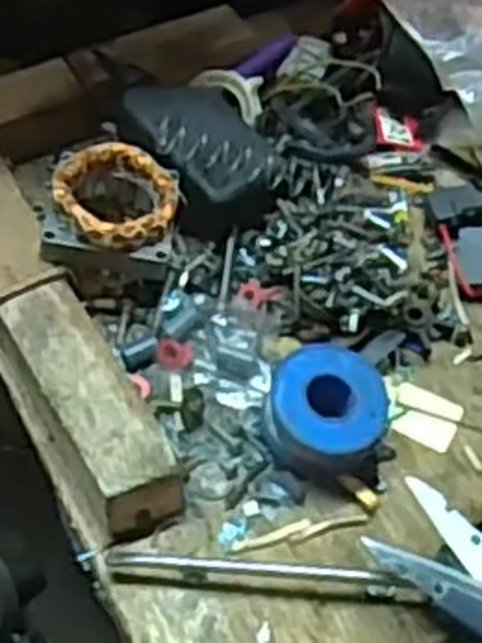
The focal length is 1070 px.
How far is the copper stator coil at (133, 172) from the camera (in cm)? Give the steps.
Opposite edges: (51, 195), (180, 195)
Actual size ~ 6.8 cm
Size in the image = 180 - 51 = 129 px
Distance from the camera = focal length * actual size / size in the image = 1070 * 6.8 / 129 = 56.4 cm
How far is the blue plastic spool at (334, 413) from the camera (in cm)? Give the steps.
Opposite edges: (326, 343), (327, 481)
Actual size ~ 6.6 cm
Size in the image = sqrt((327 - 326)**2 + (481 - 343)**2) = 138 px
Distance from the camera = focal length * actual size / size in the image = 1070 * 6.6 / 138 = 51.2 cm
